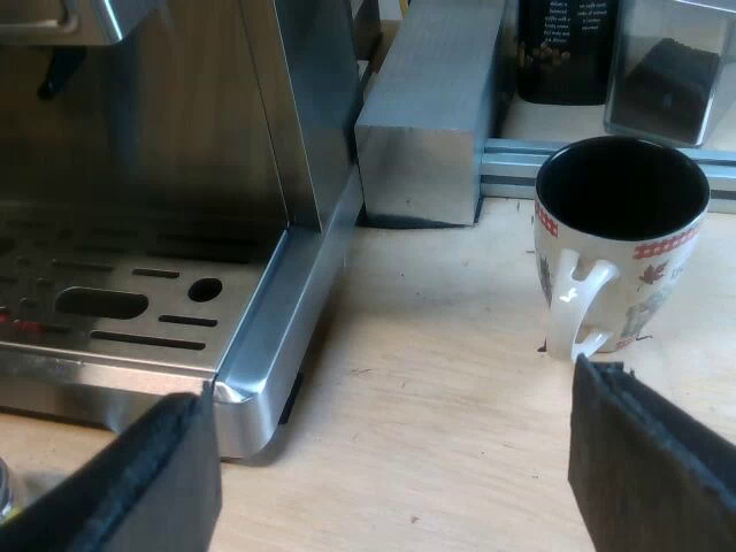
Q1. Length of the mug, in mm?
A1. Around 114 millimetres

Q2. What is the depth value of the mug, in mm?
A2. Around 343 millimetres

